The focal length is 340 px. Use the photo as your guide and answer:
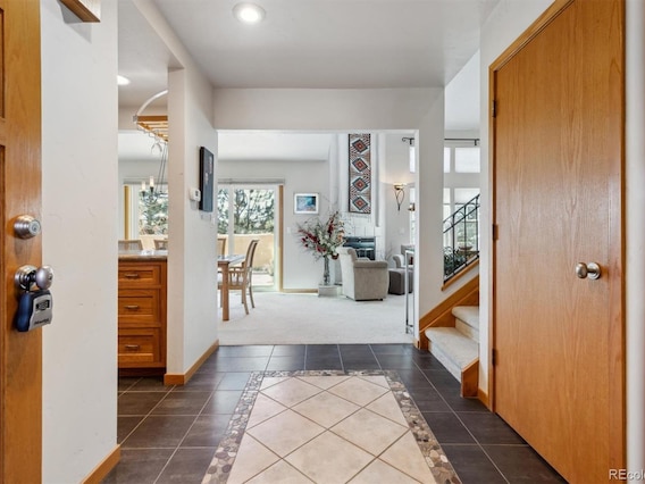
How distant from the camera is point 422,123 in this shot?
10.4ft

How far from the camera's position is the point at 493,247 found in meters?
2.02

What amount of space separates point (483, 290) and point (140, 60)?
116 inches

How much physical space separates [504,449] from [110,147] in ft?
7.70

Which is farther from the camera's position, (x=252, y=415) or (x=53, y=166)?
(x=252, y=415)

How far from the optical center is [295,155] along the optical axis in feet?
19.7

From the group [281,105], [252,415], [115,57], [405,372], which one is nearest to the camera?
[115,57]

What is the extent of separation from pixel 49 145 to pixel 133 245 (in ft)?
12.3

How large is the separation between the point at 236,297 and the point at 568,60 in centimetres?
529

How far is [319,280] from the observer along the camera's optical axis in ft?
21.1

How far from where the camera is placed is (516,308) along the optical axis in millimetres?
1801

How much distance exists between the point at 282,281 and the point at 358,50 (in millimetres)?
4519

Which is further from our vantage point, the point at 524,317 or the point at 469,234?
the point at 469,234

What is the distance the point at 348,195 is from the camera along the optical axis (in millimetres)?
7206

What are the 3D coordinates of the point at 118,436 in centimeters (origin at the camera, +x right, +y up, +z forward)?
(-107, -102, 175)

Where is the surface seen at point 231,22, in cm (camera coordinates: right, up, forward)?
(-59, 141, 216)

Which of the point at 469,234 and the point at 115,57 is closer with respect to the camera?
the point at 115,57

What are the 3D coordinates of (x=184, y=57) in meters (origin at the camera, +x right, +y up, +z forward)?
(-1.00, 1.34, 2.43)

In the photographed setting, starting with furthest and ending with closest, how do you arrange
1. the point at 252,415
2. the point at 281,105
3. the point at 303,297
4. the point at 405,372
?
the point at 303,297 > the point at 281,105 > the point at 405,372 > the point at 252,415

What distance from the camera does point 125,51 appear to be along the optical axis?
2342 millimetres

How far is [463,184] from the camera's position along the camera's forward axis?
22.8 ft

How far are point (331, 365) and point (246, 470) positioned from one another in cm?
131

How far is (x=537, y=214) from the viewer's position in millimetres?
1618
